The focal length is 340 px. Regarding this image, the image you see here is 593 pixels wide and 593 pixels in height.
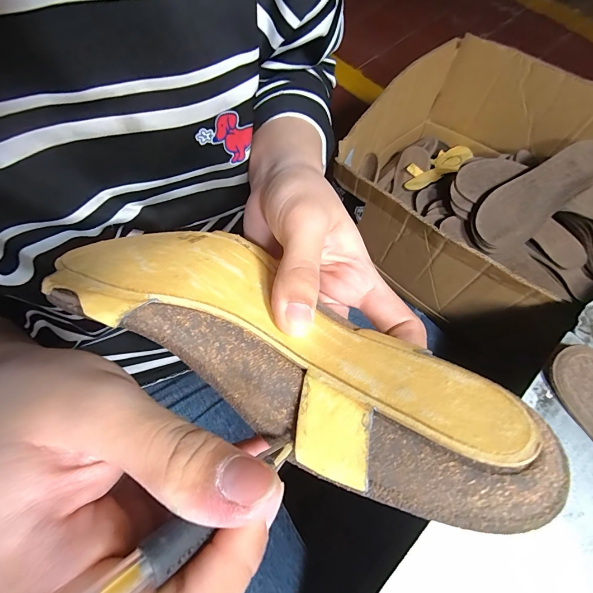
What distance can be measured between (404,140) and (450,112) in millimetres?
110

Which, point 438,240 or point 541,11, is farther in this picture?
point 541,11

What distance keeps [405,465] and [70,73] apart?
0.222 m

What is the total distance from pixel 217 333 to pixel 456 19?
1.776 meters

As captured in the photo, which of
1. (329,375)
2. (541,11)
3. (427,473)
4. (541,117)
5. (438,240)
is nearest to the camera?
(427,473)

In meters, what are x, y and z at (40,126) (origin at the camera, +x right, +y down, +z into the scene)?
(-0.128, -0.085, 0.170)

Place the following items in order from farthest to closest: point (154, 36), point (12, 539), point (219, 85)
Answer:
point (219, 85)
point (154, 36)
point (12, 539)

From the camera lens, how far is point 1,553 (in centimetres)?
7.7

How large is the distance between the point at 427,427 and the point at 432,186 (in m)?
0.665

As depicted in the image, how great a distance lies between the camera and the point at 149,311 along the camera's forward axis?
138 mm

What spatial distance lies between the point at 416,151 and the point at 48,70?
29.37 inches

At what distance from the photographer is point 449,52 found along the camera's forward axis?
0.652 m

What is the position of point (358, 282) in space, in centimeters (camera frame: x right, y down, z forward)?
(3.1, -0.7, 17.2)

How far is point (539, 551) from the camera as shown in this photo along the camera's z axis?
0.956 ft

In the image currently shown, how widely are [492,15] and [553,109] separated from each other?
101.9 centimetres

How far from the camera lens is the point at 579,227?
0.586m

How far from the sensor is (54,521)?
83mm

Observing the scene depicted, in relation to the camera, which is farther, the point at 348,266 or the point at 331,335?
the point at 348,266

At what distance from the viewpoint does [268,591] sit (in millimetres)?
314

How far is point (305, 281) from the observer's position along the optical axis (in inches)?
5.77

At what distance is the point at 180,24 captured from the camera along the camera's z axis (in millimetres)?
178

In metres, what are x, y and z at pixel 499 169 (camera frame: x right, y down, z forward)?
(0.371, -0.232, 0.622)
